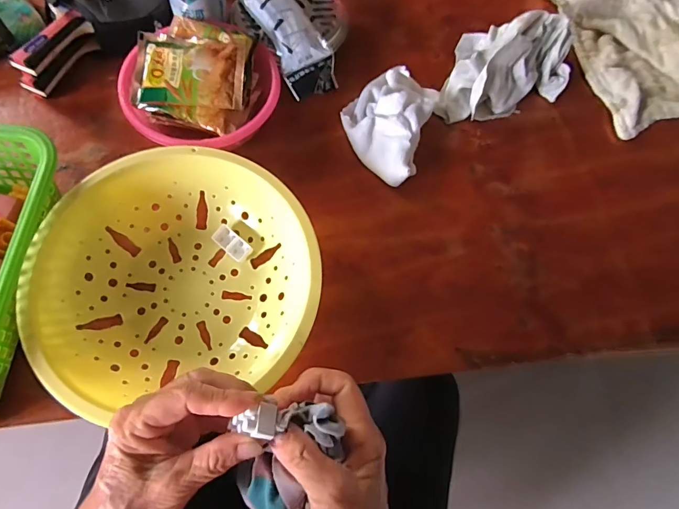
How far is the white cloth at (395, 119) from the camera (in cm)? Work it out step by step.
Edges: (435, 89), (369, 169)
Real span ≈ 11.8 cm
Apparent span = sqrt((435 - 369)^2 + (169 - 89)^2) = 104 px
Focal length ≈ 420 px
Distance = focal length * real span / apparent span = 420 * 11.8 / 104 = 47.7 cm
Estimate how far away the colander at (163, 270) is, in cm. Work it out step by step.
Edges: (17, 288), (321, 288)
Real span ≈ 28.9 cm
Apparent span = 321 - 17 = 304 px
Distance = focal length * real span / apparent span = 420 * 28.9 / 304 = 39.9 cm
